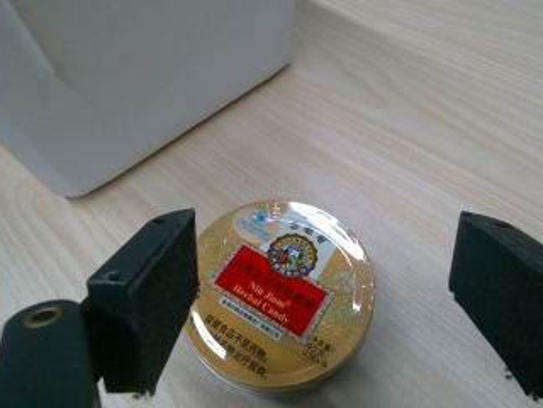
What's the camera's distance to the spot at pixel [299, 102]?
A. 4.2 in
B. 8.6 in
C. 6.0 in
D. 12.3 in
B. 8.6 in
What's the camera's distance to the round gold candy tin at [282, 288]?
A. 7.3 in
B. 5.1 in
B. 5.1 in
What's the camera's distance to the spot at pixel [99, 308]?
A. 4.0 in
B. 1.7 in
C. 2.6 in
C. 2.6 in
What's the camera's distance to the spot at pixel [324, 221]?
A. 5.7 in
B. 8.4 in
A. 5.7 in
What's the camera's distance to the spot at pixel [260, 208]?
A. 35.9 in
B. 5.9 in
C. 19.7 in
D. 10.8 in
B. 5.9 in
